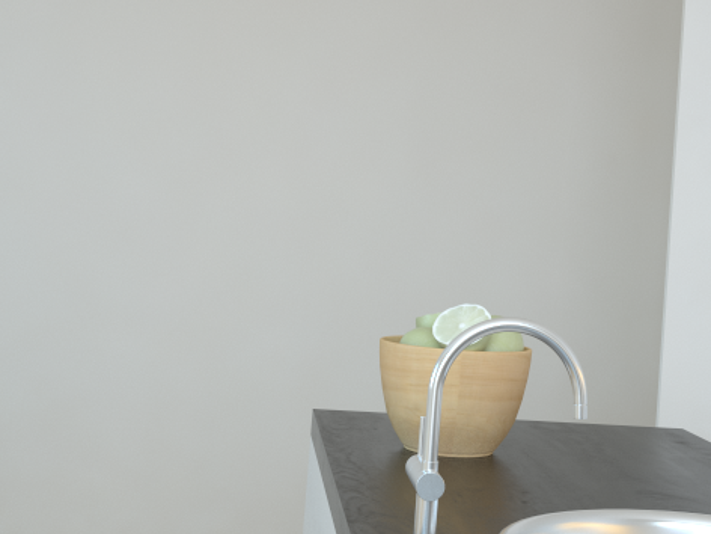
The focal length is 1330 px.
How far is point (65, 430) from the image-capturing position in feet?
14.1

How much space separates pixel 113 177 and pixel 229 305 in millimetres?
548

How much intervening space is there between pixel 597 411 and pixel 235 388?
119 centimetres

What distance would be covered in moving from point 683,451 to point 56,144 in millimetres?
2820

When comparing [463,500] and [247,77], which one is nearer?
[463,500]

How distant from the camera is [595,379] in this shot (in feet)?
14.5

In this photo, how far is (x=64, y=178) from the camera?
427 centimetres

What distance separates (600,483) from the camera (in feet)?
5.33

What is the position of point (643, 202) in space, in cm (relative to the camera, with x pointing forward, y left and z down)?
(442, -97, -21)

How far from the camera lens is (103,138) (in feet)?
14.0

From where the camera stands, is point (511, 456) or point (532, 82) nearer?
point (511, 456)

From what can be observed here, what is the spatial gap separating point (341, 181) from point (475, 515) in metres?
2.99

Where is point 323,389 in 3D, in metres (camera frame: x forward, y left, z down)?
(4.36, 0.10, 0.39)

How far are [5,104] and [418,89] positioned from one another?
4.29ft

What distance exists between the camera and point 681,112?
9.95 ft

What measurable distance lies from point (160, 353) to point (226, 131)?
73 cm

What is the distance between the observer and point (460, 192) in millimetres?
4371

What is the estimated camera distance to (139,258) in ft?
14.1

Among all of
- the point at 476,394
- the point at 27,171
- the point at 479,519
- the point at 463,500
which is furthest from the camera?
the point at 27,171

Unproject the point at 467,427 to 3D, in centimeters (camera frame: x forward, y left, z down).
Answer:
(172, -14, 20)

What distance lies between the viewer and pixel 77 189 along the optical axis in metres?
4.28

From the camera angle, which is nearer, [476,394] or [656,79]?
[476,394]

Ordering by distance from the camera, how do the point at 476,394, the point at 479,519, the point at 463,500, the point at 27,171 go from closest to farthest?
the point at 479,519 → the point at 463,500 → the point at 476,394 → the point at 27,171
